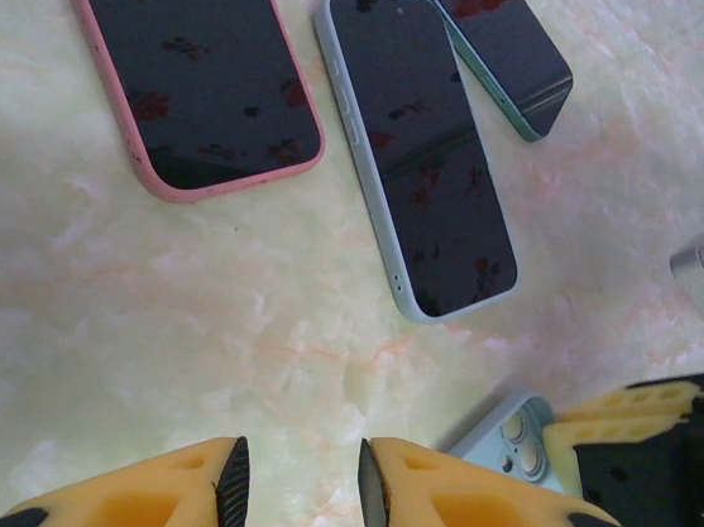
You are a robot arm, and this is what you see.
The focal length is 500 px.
- Determine if the pink-rimmed phone at (192, 73) is positioned left of the end effector. (yes/no)
- Yes.
- In the robot's wrist image, does the tool tip move up or down to aim at the pink-rimmed phone at (192, 73)?
- Up.
- How far to go forward till I'm level with the pink-rimmed phone at (192, 73)? Round it. Spell it out.
- Twelve centimetres.
